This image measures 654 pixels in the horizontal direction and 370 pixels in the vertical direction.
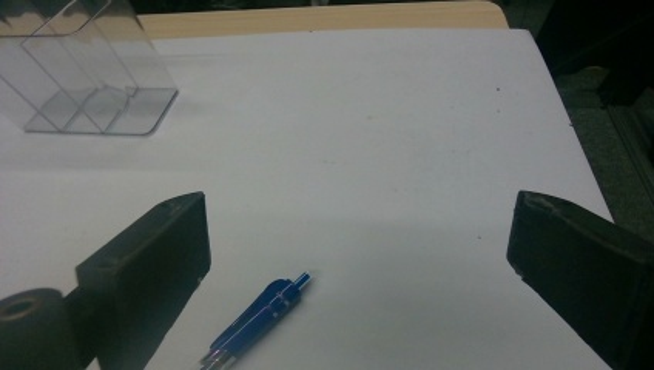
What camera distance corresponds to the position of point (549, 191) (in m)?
0.197

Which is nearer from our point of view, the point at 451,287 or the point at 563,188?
the point at 451,287

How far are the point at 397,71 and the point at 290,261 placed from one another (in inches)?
7.14

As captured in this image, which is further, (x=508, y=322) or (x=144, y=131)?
(x=144, y=131)

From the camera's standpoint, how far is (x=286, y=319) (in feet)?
0.560

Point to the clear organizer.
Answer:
[84,73]

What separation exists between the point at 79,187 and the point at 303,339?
0.199 m

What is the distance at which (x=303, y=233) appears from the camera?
0.199m

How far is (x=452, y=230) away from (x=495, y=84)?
136 millimetres

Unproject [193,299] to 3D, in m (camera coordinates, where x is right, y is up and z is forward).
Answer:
(-0.072, -0.063, 0.181)

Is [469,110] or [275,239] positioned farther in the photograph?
[469,110]

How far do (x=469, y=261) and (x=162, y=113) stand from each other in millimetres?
257

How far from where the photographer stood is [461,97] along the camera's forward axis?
25.2cm

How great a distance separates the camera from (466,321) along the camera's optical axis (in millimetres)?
161

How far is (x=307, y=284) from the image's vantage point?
180mm

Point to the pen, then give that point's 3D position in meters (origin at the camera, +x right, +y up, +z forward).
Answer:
[256, 319], at (-0.034, -0.066, 0.163)

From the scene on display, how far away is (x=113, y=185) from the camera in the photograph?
238 mm

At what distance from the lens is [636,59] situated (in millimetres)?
920

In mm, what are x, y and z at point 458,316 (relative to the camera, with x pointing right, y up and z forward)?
(65, -65, 163)
